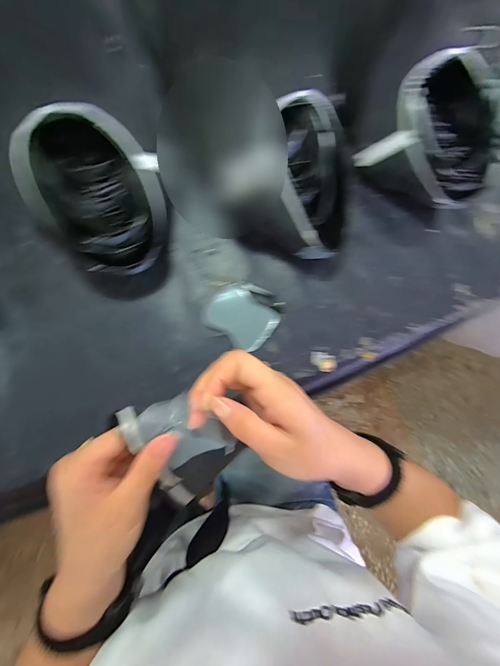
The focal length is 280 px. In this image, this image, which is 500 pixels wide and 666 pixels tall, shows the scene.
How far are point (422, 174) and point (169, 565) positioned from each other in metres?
0.564

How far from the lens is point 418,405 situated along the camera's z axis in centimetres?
109.5

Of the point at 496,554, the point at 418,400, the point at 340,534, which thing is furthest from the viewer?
the point at 418,400

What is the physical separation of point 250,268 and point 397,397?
100.2cm

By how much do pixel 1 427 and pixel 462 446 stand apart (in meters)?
1.327

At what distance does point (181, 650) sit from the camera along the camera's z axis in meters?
0.200

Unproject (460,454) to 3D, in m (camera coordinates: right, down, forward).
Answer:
(0.768, 0.445, 1.036)

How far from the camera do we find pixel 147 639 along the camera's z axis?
0.213 m

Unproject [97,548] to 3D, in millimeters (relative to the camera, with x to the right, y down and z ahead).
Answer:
(-95, 134, 176)

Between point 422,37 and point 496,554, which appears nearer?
point 496,554

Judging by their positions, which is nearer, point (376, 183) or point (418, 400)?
point (376, 183)

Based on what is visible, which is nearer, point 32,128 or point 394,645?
point 394,645

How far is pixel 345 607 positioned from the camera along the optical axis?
0.201 m

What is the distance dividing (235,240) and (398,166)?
0.220 meters

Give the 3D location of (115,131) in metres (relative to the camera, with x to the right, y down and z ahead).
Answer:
(-0.139, -0.208, 0.293)

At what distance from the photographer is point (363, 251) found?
37.6 centimetres

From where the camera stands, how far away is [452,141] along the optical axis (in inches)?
13.73

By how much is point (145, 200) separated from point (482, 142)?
1.295 ft

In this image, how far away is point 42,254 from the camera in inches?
13.39

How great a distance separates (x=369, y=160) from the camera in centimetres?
36.3

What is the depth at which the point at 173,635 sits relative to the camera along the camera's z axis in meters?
0.213

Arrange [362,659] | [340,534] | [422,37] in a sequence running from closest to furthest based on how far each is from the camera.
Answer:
[362,659] → [422,37] → [340,534]

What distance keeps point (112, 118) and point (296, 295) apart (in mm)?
272
